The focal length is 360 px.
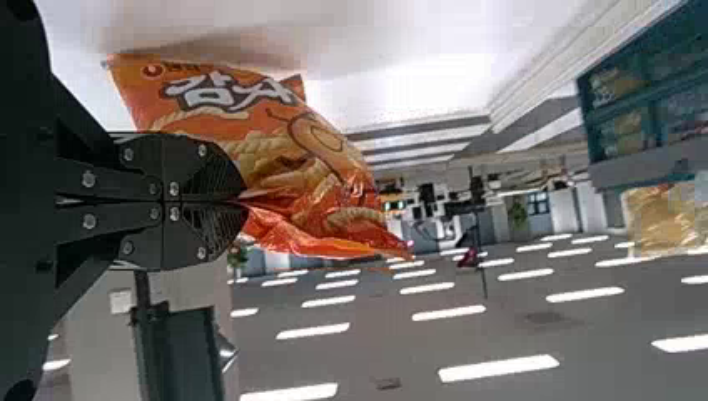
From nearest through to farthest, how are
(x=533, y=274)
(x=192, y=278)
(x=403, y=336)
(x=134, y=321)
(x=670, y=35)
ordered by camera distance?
(x=670, y=35) < (x=134, y=321) < (x=192, y=278) < (x=403, y=336) < (x=533, y=274)

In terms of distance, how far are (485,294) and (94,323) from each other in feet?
20.96

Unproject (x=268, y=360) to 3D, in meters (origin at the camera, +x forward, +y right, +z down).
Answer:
(5.104, -1.295, 2.279)

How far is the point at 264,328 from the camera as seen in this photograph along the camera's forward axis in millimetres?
6840

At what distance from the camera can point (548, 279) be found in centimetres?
768.1

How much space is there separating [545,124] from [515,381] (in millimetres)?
2957

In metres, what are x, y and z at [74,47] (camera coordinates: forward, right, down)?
(0.271, -0.215, -0.114)

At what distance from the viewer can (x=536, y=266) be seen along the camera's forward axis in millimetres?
9235

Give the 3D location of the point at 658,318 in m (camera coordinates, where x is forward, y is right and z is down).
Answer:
(4.839, 4.025, 1.608)

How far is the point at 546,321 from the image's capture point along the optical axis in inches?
205.59

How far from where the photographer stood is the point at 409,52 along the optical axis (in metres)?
0.36

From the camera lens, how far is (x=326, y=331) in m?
6.05

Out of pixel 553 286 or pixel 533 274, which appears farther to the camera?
pixel 533 274

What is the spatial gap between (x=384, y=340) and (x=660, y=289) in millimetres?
4758

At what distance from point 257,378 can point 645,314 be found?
532.5cm

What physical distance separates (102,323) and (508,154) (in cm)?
610.3

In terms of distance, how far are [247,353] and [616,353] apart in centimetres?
483.2

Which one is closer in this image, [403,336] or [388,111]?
[388,111]

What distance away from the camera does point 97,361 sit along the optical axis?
6.860 feet

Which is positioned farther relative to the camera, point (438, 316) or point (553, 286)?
point (553, 286)

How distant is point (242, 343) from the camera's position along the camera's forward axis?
6048 mm

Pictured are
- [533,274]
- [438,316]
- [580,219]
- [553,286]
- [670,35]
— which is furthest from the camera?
[580,219]

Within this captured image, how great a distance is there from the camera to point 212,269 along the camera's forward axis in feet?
8.68
